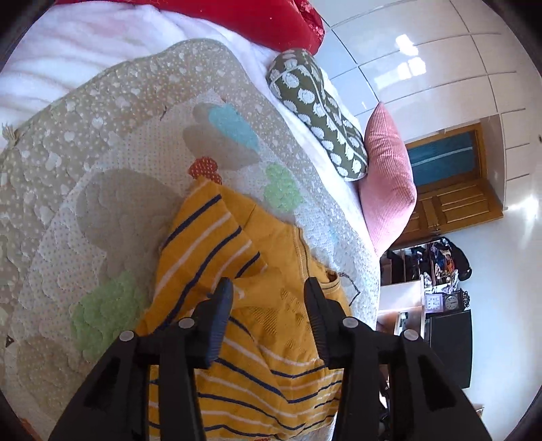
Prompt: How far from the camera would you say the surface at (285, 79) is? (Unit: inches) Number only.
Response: 14.2

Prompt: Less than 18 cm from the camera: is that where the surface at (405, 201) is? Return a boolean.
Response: False

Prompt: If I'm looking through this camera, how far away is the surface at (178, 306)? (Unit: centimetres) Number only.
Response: 14.7

